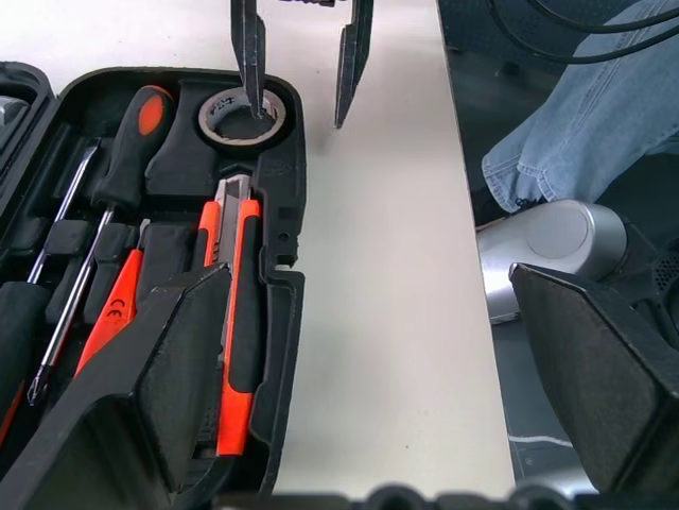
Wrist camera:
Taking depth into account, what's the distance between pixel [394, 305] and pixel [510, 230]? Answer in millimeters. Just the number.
268
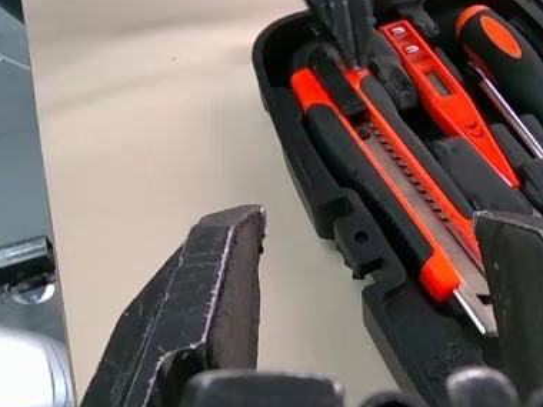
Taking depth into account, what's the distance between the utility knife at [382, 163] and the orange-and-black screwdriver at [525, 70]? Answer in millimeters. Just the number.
87
